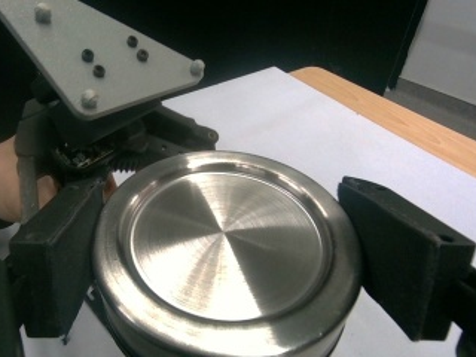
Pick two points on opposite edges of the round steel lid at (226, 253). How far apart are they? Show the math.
Physical size: about 6.4 cm
Opposite edges: (94, 253), (357, 253)
Apparent size = 357 - 94 = 263 px
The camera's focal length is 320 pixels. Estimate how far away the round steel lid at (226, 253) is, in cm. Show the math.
Depth = focal length * physical size / apparent size = 320 * 6.4 / 263 = 7.8 cm
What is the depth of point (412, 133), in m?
0.455
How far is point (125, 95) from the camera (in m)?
0.119
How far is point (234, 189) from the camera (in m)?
0.092
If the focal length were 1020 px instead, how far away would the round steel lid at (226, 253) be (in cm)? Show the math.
Depth = focal length * physical size / apparent size = 1020 * 6.4 / 263 = 24.8 cm
